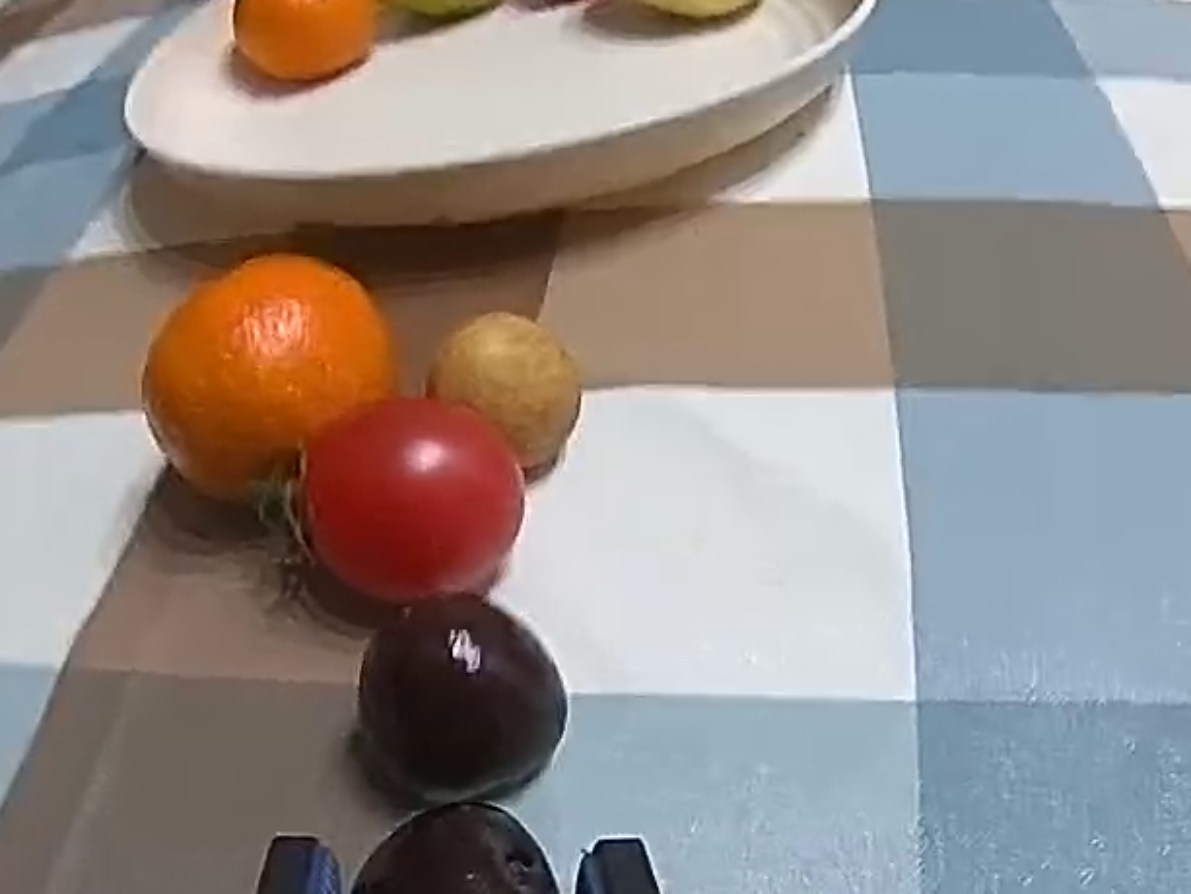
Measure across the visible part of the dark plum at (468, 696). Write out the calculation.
True size ≈ 2.6 cm
Endpoints: (358, 711), (562, 684)
Size in pixels = √((562 - 358)² + (711 - 684)²) = 206 px
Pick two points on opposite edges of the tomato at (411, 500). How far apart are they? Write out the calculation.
True size ≈ 3.2 cm
Endpoints: (300, 500), (523, 500)
Size in pixels = 523 - 300 = 223 px
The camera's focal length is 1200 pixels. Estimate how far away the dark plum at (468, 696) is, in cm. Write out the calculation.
Distance from the camera = focal length · true size / size in pixels = 1200 · 2.6 / 206 = 15.1 cm
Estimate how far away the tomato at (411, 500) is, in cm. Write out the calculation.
Distance from the camera = focal length · true size / size in pixels = 1200 · 3.2 / 223 = 17.2 cm
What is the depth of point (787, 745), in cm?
15.2
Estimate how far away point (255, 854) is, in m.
0.158
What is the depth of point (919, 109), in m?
0.255
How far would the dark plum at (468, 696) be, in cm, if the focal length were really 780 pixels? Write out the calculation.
Distance from the camera = focal length · true size / size in pixels = 780 · 2.6 / 206 = 9.8 cm
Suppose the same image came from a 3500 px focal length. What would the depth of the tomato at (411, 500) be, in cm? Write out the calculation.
Distance from the camera = focal length · true size / size in pixels = 3500 · 3.2 / 223 = 50.2 cm
